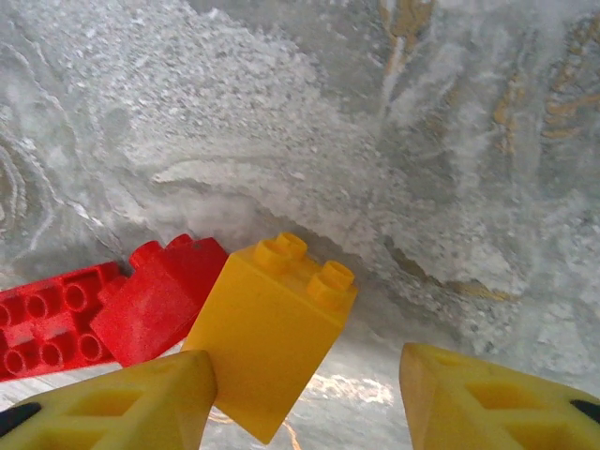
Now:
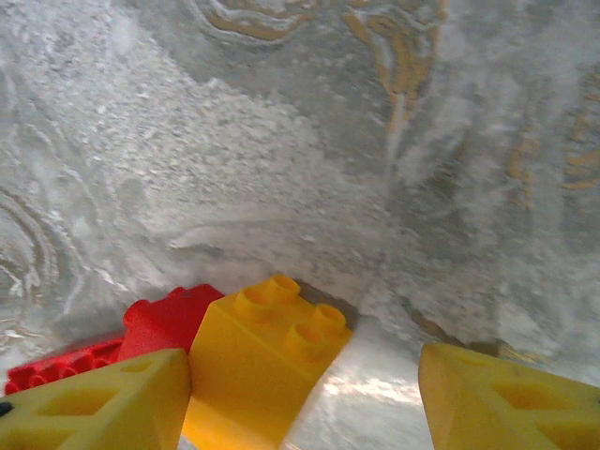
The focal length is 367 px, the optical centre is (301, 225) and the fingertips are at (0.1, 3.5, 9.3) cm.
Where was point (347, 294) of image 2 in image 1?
[332, 233]
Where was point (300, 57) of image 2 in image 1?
out of view
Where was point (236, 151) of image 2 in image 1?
[232, 85]
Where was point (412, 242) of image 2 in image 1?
[399, 182]
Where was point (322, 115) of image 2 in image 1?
[321, 54]
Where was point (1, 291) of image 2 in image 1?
out of view
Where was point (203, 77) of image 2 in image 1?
[204, 7]
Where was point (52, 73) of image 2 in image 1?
out of view
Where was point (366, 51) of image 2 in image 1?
out of view
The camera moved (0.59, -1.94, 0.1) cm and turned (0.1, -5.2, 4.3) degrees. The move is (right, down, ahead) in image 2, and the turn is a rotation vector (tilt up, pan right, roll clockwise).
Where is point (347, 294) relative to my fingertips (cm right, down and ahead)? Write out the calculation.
Same point in image 1: (332, 233)
Lens distortion: small
Without the rotation = (332, 233) rotated by (-0.1, 5.2, -4.3) degrees = (366, 230)
Shift in y = 230 − 294 = -64 px
Pixels from centre = 230 − 225 = 5 px
Depth = (focal length × move down − pixels from centre × move ahead) ÷ shift = (367 × (-1.94) − 5 × 0.1) ÷ (-64) = (-711.98 − 0.5) ÷ (-64) = -712.48 ÷ (-64) = 11.1 cm
Right of the camera = (x − centre x) × depth ÷ focal length = (347 − 301) × 11.1 ÷ 367 = 1.4 cm
Down from the camera = (y − centre y) × depth ÷ focal length = (294 − 225) × 11.1 ÷ 367 = 2.1 cm
From the fingertips = (right, down, depth) − fingertips = (1.4, 2.1, 11.1) − (0.1, 3.5, 9.3) = (1.3, -1.4, 1.8) cm
Between the fingers? no
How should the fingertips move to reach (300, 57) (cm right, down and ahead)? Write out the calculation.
Same point in image 1: out of view, so can't triangulate
Depth by eye ≈ 10.6 cm
Right of the camera = (x − centre x) × depth ÷ focal length = (300 − 301) × 10.6 ÷ 367 = 0.0 cm
Down from the camera = (y − centre y) × depth ÷ focal length = (57 − 225) × 10.6 ÷ 367 = -4.9 cm
From the fingertips = (right, down, depth) − fingertips = (0.0, -4.9, 10.6) − (0.1, 3.5, 9.3) = (-0.1, -8.4, 1.3) cm
Between the fingers? no
